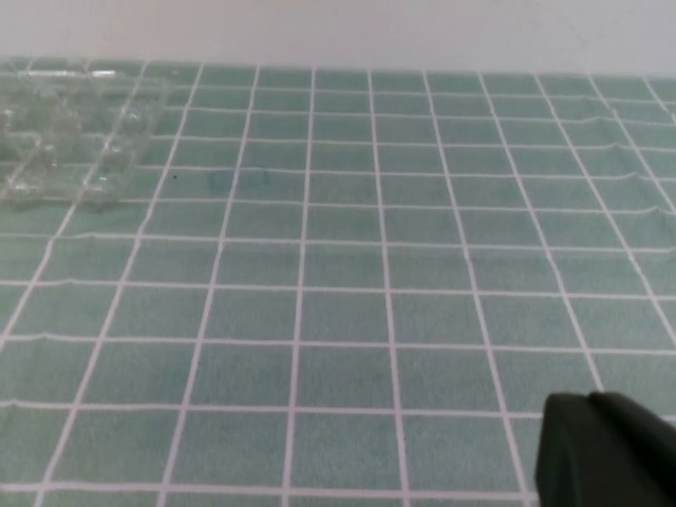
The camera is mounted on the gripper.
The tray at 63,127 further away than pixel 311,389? yes
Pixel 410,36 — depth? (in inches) Approximately 21.7 inches.
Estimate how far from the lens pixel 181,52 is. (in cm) It's 56.0 centimetres away.
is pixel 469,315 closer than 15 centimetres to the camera no
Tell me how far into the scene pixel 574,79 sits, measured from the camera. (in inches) About 22.1 inches.
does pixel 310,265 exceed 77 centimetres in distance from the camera no
